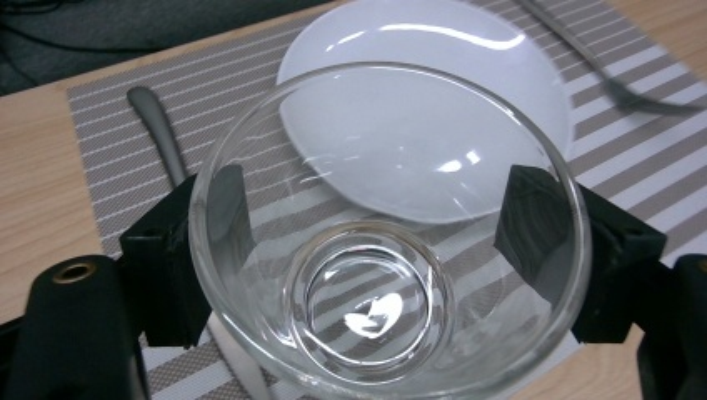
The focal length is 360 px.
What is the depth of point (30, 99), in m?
0.252
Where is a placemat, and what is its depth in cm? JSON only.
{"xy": [107, 142], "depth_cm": 23.8}
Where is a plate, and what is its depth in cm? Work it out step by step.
Position in the image: (434, 50)
Endpoints: (307, 27), (563, 90)
Span in pixels = sqrt((563 - 307)**2 + (90 - 27)**2) = 264 px
Physical span ~ 18.9 cm
Distance = focal length * physical span / span in pixels = 360 * 18.9 / 264 = 25.8 cm
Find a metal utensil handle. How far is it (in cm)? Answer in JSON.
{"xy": [157, 139], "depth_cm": 23.4}
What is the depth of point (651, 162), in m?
0.250
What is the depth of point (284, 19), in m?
0.298
